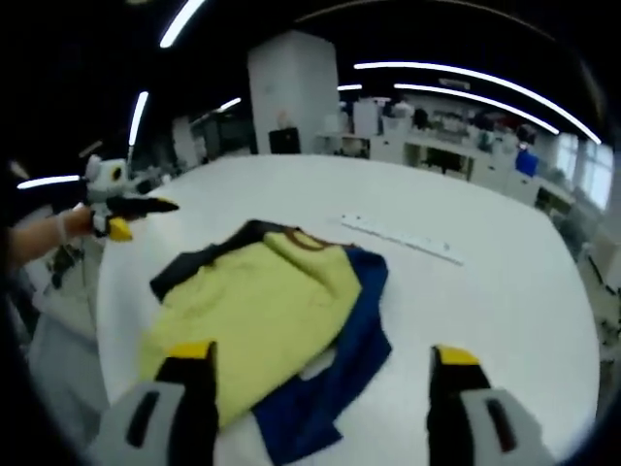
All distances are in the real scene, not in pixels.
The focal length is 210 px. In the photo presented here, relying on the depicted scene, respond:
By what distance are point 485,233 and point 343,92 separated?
534.0 cm

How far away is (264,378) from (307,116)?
2921 mm

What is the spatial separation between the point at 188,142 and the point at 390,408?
20.488ft

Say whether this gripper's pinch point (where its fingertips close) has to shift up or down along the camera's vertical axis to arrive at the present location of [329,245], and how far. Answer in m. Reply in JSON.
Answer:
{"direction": "up", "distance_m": 0.064}

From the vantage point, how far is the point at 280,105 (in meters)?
2.247

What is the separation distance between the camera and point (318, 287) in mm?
285

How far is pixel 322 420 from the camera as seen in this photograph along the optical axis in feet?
0.432

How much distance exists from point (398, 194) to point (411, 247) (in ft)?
0.872

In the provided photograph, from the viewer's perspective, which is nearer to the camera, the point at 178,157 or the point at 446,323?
the point at 446,323

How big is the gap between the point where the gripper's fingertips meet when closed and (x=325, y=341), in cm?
9.5

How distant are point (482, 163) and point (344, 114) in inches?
69.03

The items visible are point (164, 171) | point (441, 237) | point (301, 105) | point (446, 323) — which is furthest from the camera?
point (164, 171)

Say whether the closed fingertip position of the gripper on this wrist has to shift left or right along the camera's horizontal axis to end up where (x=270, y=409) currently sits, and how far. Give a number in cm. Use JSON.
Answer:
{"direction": "left", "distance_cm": 5.8}

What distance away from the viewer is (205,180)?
3.158 feet

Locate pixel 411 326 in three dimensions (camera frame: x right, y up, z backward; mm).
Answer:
(116, -96, -224)

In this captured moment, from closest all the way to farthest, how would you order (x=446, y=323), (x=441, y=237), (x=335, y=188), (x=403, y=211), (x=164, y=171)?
(x=446, y=323) → (x=441, y=237) → (x=403, y=211) → (x=335, y=188) → (x=164, y=171)

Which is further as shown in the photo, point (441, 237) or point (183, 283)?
point (441, 237)

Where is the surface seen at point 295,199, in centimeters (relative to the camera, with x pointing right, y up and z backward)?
(-6.9, 14.3, -56.4)

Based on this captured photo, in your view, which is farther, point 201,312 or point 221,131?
point 221,131

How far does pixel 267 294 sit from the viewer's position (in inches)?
11.06

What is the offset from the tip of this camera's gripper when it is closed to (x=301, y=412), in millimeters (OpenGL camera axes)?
(-28, -95, -17)

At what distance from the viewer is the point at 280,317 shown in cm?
24.6

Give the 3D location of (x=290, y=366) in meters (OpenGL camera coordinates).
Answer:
(-0.030, -0.122, -0.187)

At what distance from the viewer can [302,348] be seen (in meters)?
0.207

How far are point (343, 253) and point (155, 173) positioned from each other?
5.806m

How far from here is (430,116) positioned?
421.3cm

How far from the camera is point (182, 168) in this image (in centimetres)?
428.8
